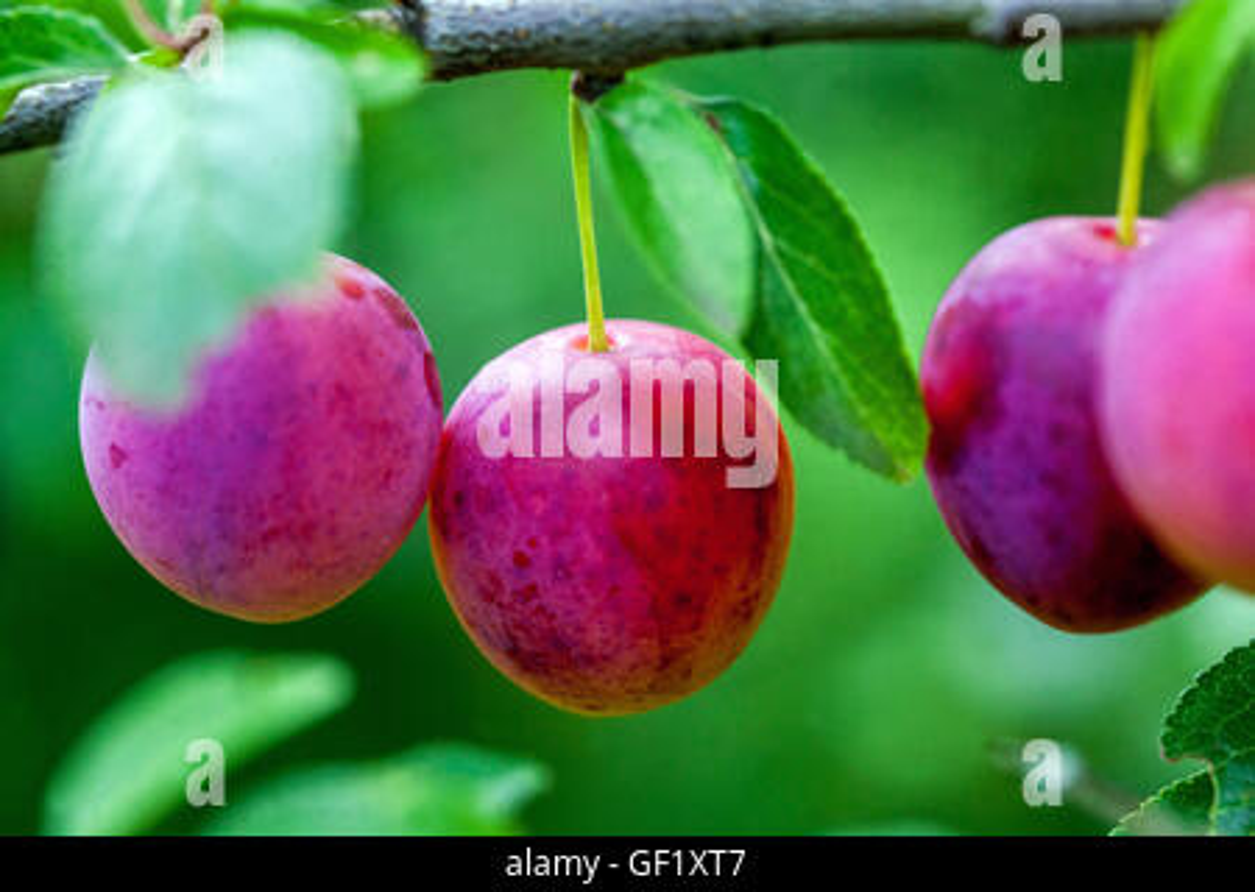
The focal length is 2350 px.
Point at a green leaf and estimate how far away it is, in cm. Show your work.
Pixel: (821, 299)
Edge pixels: (737, 101), (896, 478)
Size in the image = sqrt((896 - 737)^2 + (478 - 101)^2) = 409 px
Actual size: about 3.9 cm
Depth = focal length * actual size / size in the image = 2350 * 3.9 / 409 = 22.4 cm
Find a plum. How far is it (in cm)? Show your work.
Pixel: (1041, 430)
Edge pixels: (1008, 232), (1075, 631)
Size in the image = sqrt((1075 - 1008)^2 + (631 - 232)^2) = 405 px
Actual size: about 3.8 cm
Depth = focal length * actual size / size in the image = 2350 * 3.8 / 405 = 22.0 cm
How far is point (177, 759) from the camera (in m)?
0.28
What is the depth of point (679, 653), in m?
0.23
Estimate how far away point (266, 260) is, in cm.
17.0
